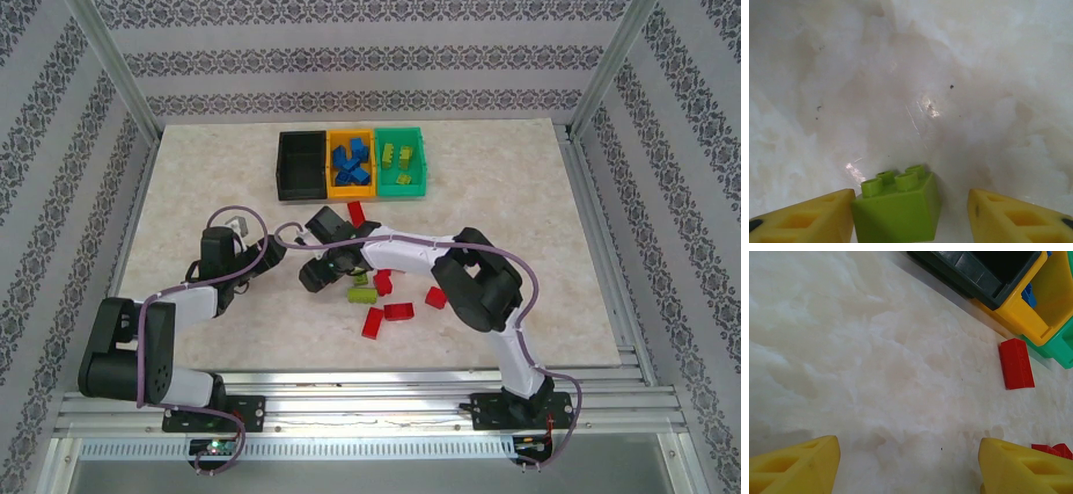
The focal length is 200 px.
how far is the lime brick @ column 898, row 209 off the gripper centerline, left or right?
-> left by 0.6 cm
